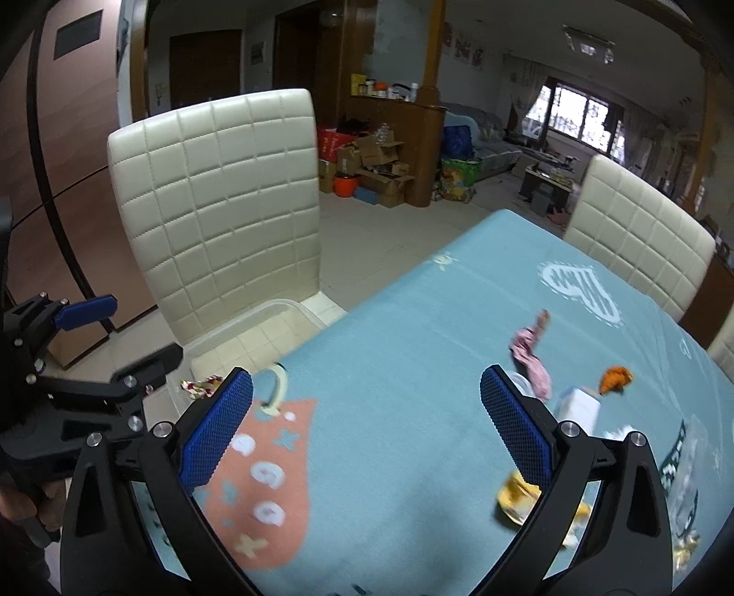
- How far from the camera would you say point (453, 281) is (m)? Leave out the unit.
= 0.33
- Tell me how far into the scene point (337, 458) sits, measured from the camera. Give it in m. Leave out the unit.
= 0.17
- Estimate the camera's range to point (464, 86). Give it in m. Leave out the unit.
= 3.22
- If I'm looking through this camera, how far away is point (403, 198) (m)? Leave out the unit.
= 2.28
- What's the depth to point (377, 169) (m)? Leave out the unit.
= 2.13
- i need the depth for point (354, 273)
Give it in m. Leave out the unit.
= 1.55
